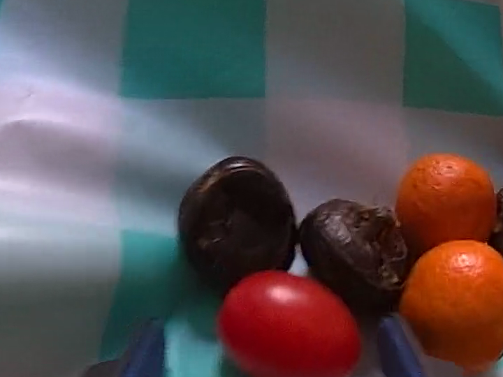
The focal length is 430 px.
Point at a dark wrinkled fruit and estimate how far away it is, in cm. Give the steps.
Position in the image: (235, 213)
Edges: (180, 240), (290, 201)
Span in pixels = sqrt((290 - 180)^2 + (240 - 201)^2) = 117 px
True span: about 3.6 cm
Depth = focal length * true span / span in pixels = 430 * 3.6 / 117 = 13.2 cm
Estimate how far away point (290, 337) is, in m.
0.106
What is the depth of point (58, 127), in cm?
13.3
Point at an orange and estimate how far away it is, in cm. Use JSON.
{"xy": [460, 301], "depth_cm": 10.7}
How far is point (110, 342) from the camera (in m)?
0.120
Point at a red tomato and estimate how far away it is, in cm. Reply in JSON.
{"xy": [285, 329], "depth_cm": 10.6}
